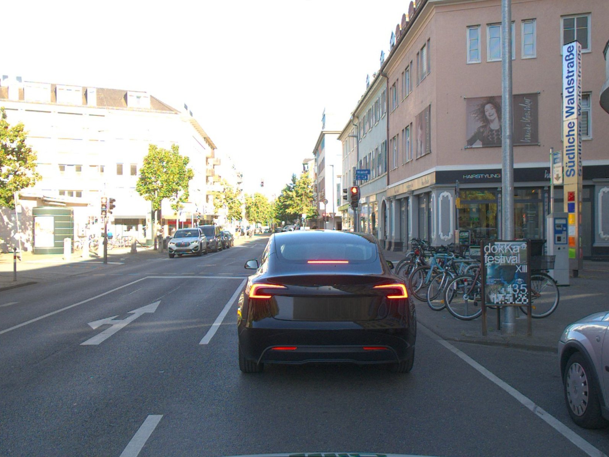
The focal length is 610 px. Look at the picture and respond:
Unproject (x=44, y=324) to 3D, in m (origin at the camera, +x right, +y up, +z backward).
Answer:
(-4.29, -1.51, -10.16)

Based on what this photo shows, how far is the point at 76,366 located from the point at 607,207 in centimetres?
2374

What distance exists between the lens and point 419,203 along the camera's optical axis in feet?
106

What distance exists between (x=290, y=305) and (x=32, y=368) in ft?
10.2

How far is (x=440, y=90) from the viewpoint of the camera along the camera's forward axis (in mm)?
27332

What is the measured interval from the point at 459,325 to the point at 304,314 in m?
4.59

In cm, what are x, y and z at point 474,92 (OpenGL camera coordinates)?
(743, 566, -2682)

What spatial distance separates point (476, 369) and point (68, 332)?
5.91 meters

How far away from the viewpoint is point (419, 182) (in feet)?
100.0

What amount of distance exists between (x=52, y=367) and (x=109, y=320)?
3391 millimetres

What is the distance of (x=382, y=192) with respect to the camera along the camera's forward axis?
139 feet

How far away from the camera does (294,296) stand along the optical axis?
18.9 ft

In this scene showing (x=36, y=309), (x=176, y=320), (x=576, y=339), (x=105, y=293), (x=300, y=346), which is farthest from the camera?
(x=105, y=293)

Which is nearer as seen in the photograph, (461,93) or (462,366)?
(462,366)

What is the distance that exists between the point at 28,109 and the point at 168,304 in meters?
73.3

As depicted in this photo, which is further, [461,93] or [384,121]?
[384,121]

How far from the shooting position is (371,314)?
5666 mm

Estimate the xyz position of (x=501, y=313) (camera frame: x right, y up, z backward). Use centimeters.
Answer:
(289, -119, -903)

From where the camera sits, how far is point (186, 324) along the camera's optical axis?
9747 mm

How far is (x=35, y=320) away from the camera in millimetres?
10520

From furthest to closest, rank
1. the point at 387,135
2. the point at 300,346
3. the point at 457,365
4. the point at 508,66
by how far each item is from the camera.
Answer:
the point at 387,135
the point at 508,66
the point at 457,365
the point at 300,346

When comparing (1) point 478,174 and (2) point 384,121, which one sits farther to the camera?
(2) point 384,121

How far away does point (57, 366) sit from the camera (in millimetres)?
6782
